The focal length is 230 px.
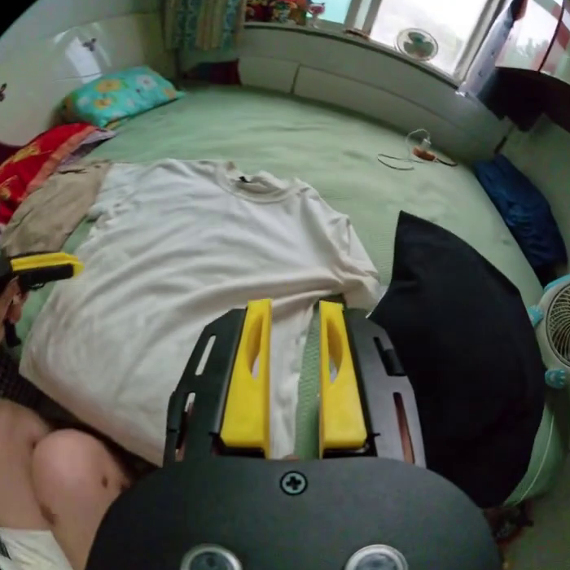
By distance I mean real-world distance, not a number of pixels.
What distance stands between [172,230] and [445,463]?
54.5cm

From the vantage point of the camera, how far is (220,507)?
0.04 m

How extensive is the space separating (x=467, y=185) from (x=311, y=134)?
0.82m

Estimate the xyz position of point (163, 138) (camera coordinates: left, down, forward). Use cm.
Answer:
(42.9, -51.7, 65.5)

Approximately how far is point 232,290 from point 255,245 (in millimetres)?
101

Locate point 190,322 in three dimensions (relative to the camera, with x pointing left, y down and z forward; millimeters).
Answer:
(143, 53, 327)

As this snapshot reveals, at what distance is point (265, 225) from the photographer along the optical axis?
1.457 ft

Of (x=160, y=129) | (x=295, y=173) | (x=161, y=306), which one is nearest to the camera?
(x=161, y=306)

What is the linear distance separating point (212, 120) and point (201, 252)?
2.356 ft

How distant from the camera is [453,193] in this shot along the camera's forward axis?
2.461 ft

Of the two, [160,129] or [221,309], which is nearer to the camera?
[221,309]

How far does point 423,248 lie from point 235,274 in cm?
30.0

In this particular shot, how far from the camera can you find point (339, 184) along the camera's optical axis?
58.2 centimetres

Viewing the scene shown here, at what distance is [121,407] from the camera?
25.1 centimetres

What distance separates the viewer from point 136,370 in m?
0.28

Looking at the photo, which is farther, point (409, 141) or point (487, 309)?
point (409, 141)

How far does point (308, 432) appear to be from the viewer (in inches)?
9.97

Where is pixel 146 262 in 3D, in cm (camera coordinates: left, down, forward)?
(25.2, -4.5, 37.4)

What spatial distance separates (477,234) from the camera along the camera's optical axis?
23.58 inches

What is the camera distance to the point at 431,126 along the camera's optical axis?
110.9 centimetres

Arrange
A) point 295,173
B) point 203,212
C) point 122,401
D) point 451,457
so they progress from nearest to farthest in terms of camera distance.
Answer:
point 451,457 < point 122,401 < point 203,212 < point 295,173

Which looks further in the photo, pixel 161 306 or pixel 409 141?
pixel 409 141

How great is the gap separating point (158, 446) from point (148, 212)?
0.44m
